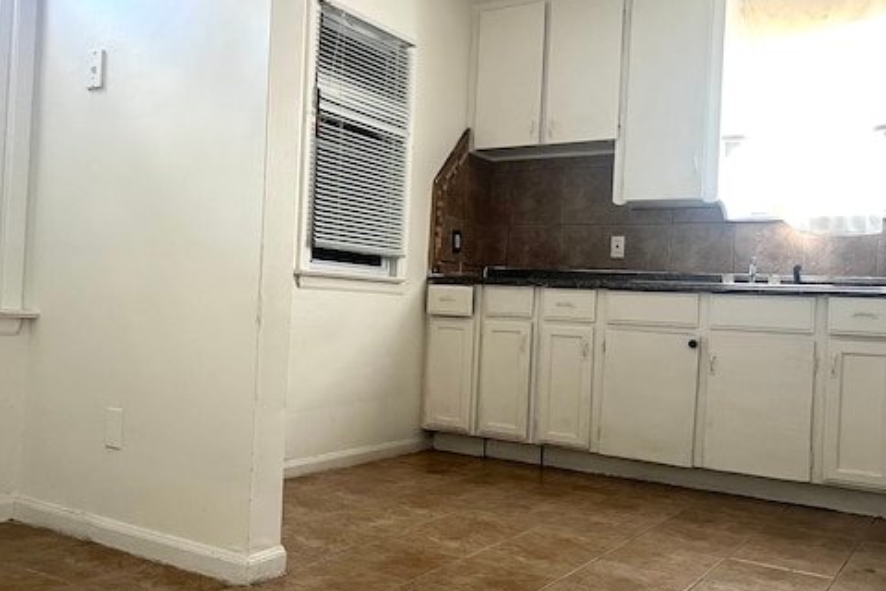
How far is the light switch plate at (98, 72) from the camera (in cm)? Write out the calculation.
Endpoints: (99, 48), (95, 91)
Actual size ~ 13.2 cm
Size in the image = sqrt((99 - 95)**2 + (91 - 48)**2) = 43 px
Focal length ~ 860 px
Depth = focal length * actual size / size in the image = 860 * 13.2 / 43 = 264.0 cm
